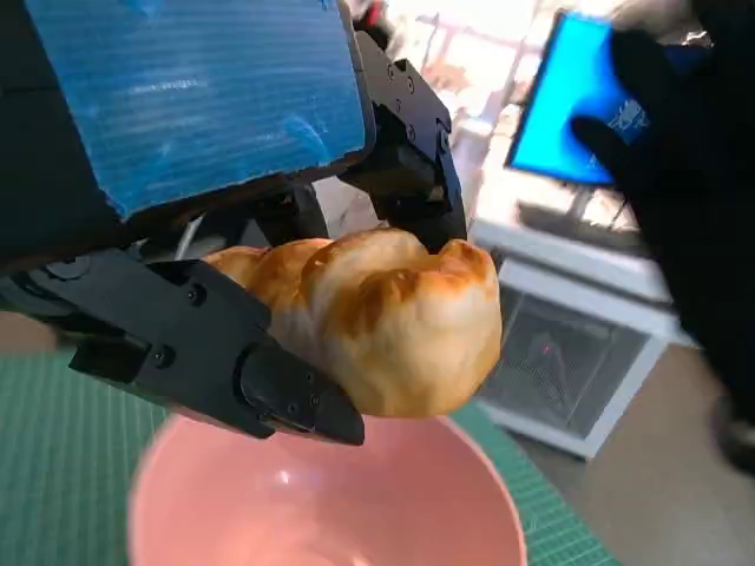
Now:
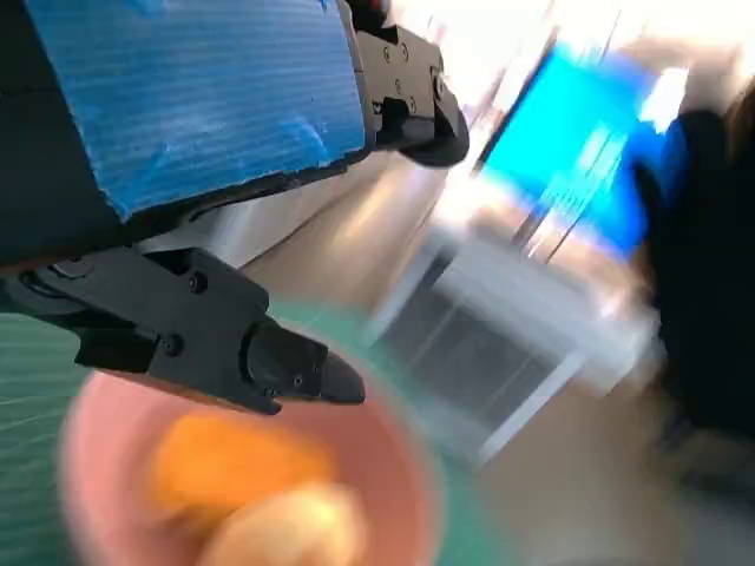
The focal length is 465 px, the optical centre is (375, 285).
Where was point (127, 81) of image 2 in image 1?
on the gripper
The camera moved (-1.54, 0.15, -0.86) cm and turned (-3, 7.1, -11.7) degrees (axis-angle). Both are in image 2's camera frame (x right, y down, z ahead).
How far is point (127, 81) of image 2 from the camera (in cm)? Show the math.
In image 1: it moves with the camera, so can't triangulate
Estimated depth ≈ 5.1 cm
